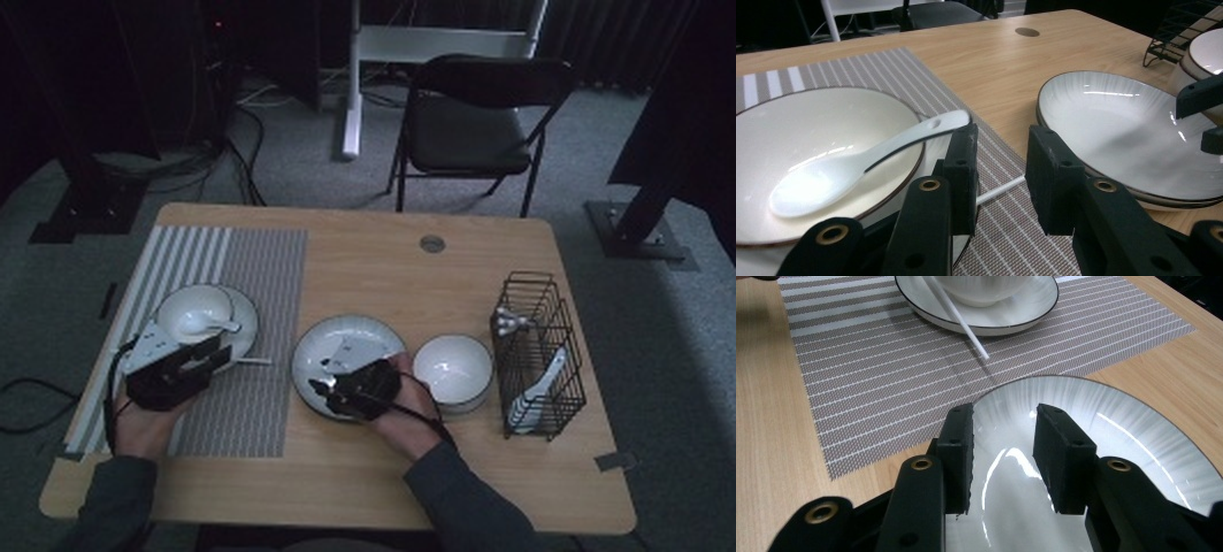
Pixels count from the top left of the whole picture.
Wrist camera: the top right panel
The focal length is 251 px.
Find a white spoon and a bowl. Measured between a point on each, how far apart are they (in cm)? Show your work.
White spoon: at (855, 167), depth ~ 15.5 cm
Bowl: at (822, 151), depth ~ 17.4 cm
Offset across the image ~ 3.5 cm
Depth offset = 17.4 - 15.5 = 1.9 cm
Straight-line distance = sqrt(offset across the image**2 + depth offset**2) = sqrt(3.5**2 + 1.9**2) = 4.0 cm
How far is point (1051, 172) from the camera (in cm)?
7.8
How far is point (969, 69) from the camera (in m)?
0.363
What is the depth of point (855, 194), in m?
0.147
